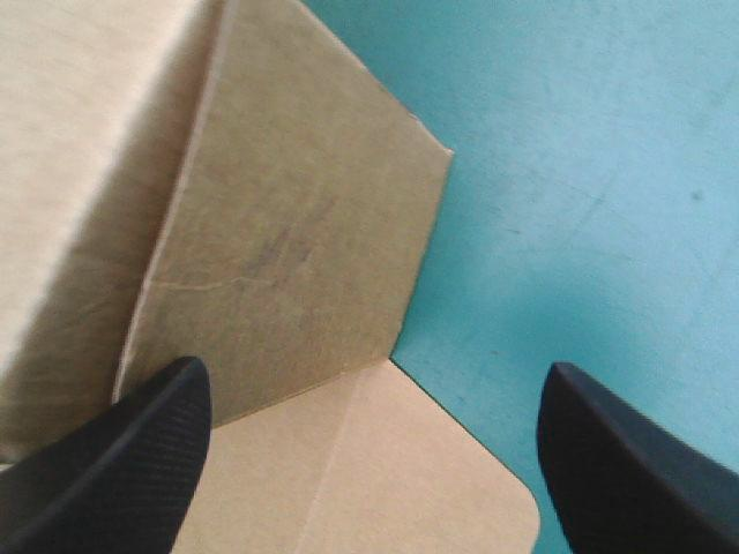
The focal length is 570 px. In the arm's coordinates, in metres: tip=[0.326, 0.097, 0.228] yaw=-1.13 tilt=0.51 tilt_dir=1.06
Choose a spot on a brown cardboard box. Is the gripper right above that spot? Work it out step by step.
Brown cardboard box: at (289, 181)
Spot straight below the gripper: (469, 336)
Error right in the picture: about -0.023 m
Error up in the picture: about 0.049 m
Picture right, in the arm's axes = (cos(yaw), sin(yaw)) = (cos(-1.13), sin(-1.13)) = (0.427, -0.904)
Picture up, in the arm's axes = (-sin(yaw), cos(yaw)) = (0.904, 0.427)
Move = error right * picture right + error up * picture up = -0.023 * (0.427, -0.904) + 0.049 * (0.904, 0.427) = (0.034, 0.042) m
Goal = tip + move = (0.326, 0.097) + (0.034, 0.042) = (0.360, 0.139) m
Distance to move = sqrt(0.034^2 + 0.042^2) = 0.054 m
Lined up (within 0.02 m)? 0.054 >= 0.02, so no
